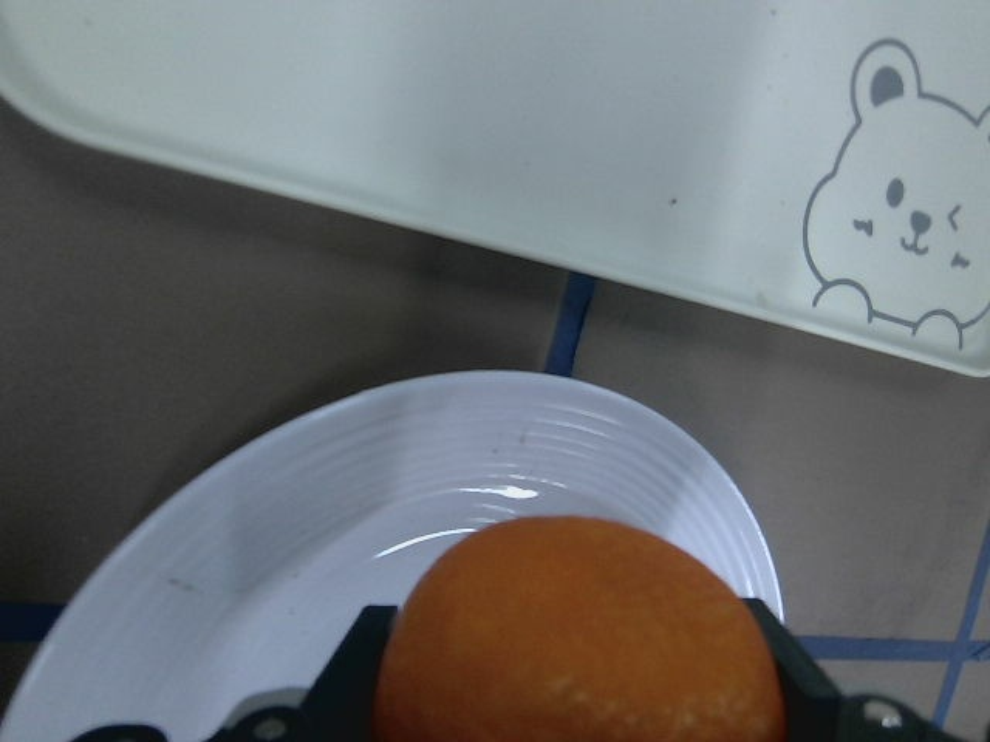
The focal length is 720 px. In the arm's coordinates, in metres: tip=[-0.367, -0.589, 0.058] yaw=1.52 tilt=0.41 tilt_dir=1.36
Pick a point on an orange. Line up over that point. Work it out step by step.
Orange: pixel (579, 634)
Where the gripper would land: (471, 544)
Offset right in the picture ≈ -0.009 m, ignoring height (the point only appears right of the landing spot because of the viewpoint)
Offset up in the picture ≈ 0.015 m, ignoring height (the point only appears below the landing spot because of the viewpoint)
Picture right, in the arm's axes = (cos(yaw), sin(yaw)) = (cos(1.52), sin(1.52)) = (0.051, 0.999)
Picture up, in the arm's axes = (-sin(yaw), cos(yaw)) = (-0.999, 0.051)
Move = offset right · picture right + offset up · picture up = -0.009 · (0.051, 0.999) + 0.015 · (-0.999, 0.051) = (-0.015, -0.008) m
New position = tip + move = (-0.367, -0.589) + (-0.015, -0.008) = (-0.382, -0.597) m
Distance to move = √((-0.015)² + (-0.008)²) = 0.017 m
Lined up already (within 0.02 m)? 0.017 < 0.02, so yes
